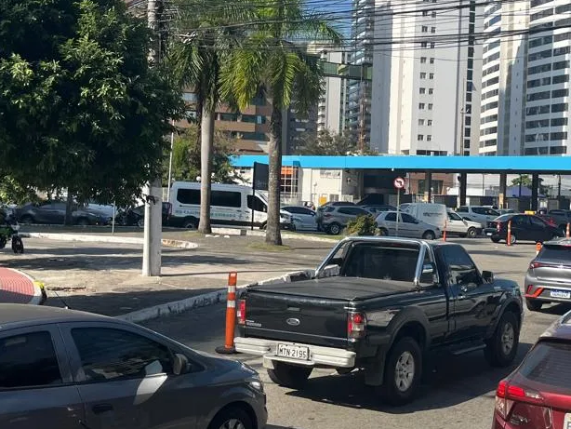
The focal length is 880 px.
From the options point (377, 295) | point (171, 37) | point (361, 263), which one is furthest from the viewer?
point (171, 37)

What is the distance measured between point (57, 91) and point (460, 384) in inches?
274

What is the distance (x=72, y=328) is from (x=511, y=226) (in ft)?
130

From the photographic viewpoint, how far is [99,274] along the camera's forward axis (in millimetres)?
22274

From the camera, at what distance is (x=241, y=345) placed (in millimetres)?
10292

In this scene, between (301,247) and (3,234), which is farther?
(301,247)

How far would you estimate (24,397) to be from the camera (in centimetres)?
598

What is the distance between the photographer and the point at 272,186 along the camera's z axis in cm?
3360

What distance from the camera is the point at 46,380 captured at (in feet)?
20.3

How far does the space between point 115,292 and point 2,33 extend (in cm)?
752

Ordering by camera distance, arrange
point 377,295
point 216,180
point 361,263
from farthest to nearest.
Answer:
1. point 216,180
2. point 361,263
3. point 377,295

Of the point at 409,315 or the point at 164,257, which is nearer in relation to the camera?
the point at 409,315

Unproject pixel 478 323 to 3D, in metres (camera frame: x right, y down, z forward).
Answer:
(2.53, 1.43, 11.45)

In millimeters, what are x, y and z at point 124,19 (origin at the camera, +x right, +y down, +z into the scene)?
(-2476, -3030, 13995)

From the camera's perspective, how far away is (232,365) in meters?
7.61

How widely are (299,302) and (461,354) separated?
348 cm

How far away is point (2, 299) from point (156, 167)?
4590mm

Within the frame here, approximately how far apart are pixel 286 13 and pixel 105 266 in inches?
485

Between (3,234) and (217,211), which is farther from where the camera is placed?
(217,211)

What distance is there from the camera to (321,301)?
9.56 m

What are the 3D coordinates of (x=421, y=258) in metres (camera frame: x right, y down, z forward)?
(1.70, 0.55, 10.92)

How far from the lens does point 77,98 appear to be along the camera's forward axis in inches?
516

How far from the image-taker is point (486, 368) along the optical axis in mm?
12247
